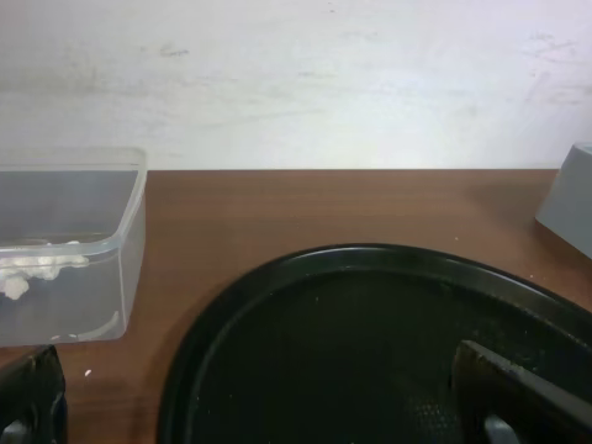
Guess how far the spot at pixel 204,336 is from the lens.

Close to 307 mm.

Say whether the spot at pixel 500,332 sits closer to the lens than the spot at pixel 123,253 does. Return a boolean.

false

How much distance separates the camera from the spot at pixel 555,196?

Somewhere near 528 mm.

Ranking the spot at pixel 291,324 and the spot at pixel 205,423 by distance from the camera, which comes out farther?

The spot at pixel 291,324 is deeper.

